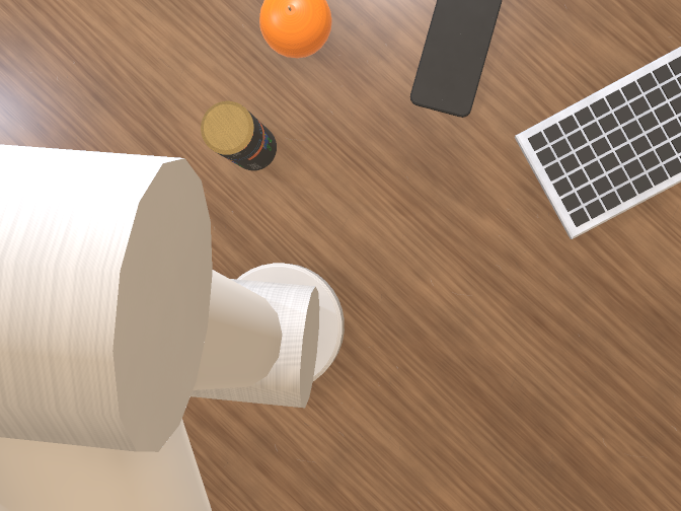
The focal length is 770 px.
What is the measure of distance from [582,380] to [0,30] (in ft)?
2.581

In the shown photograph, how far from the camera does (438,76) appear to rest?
865 millimetres

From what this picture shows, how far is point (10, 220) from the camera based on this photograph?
0.244 meters

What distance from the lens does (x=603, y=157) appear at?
83.7 cm

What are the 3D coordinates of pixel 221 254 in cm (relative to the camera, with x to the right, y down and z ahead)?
(-13.7, -0.1, 89.5)

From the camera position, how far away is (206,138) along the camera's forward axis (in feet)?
2.499

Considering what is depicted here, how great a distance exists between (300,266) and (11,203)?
63.6 cm

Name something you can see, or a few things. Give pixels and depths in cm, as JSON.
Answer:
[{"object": "can", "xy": [238, 136], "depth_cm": 75.8}, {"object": "keyboard", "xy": [674, 116], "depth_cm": 83.4}]

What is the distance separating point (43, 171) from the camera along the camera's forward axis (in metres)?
0.259

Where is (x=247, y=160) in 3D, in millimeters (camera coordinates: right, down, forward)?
(-97, -100, 816)

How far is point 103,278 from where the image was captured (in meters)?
0.234

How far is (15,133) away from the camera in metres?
0.922

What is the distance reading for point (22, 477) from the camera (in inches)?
11.06

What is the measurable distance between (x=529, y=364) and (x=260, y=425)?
1.022 feet

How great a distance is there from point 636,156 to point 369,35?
326mm
